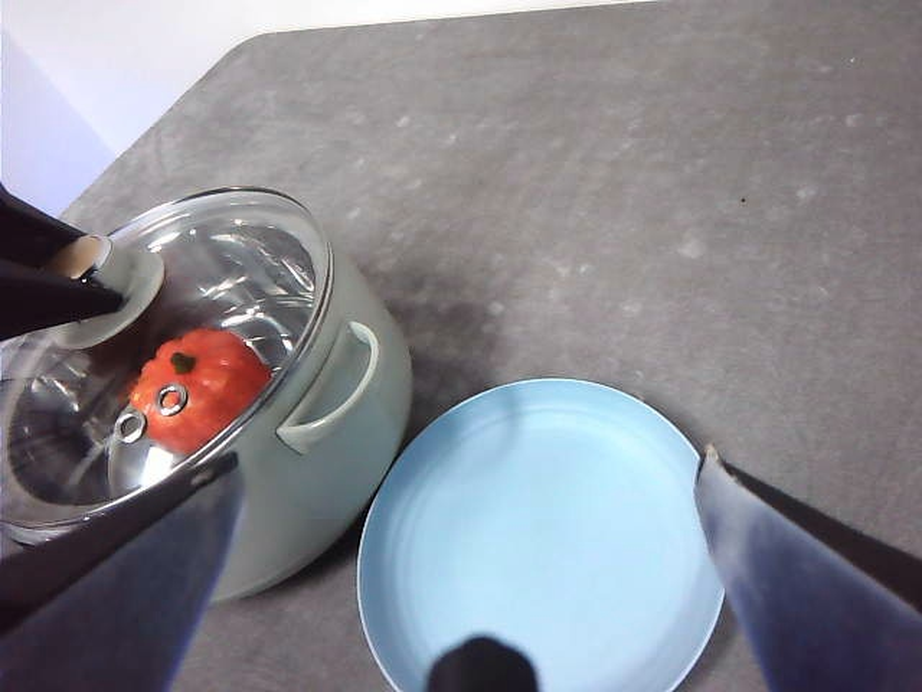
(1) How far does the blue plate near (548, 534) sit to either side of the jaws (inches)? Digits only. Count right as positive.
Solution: +1.7
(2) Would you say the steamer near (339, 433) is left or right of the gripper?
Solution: left
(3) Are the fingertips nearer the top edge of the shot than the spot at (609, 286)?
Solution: no
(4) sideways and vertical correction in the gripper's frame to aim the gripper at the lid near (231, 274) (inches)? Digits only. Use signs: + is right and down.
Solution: [-6.8, +1.9]
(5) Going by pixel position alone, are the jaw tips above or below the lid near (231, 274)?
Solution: below
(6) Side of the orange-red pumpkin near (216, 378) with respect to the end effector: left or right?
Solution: left
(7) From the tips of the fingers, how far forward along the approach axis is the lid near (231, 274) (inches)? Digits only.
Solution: 13.3
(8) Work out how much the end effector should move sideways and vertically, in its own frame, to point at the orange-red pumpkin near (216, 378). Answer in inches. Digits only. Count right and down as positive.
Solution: [-6.0, +3.4]
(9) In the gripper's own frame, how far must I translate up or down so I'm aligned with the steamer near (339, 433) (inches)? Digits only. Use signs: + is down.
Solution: +3.8
